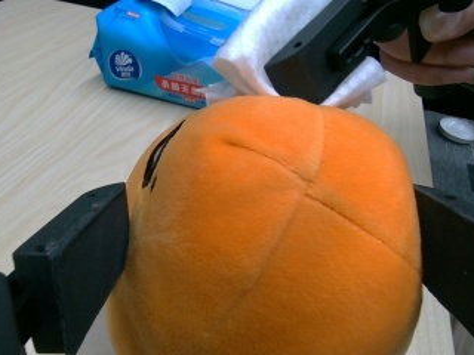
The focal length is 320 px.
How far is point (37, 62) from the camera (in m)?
0.35
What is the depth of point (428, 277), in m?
0.09
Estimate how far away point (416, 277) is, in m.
0.08
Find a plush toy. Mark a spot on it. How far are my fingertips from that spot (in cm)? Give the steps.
Where the fingertips would meet: at (262, 198), depth ≈ 11.4 cm
Plush toy: at (273, 269), depth ≈ 7.2 cm
Ahead = object depth - fingertip depth = 7.2 - 11.4 = -4.2 cm
Right of the fingertips ≈ -0.1 cm
Down from the fingertips ≈ 1.3 cm
Total distance = √(ahead² + right² + down²) = √((-4.2)² + (-0.1)² + 1.3²) = 4.4 cm
